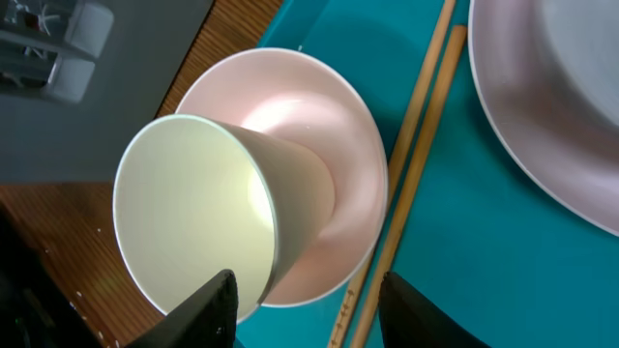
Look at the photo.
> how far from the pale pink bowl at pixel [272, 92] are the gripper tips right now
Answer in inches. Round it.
4 inches
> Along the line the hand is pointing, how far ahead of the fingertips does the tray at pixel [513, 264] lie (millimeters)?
47 millimeters
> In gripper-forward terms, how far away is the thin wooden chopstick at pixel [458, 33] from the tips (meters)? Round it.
0.09 meters
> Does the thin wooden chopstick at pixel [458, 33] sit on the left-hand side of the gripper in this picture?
nope
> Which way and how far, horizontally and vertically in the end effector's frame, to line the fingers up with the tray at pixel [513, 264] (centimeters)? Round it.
right 10 centimeters; down 3 centimeters
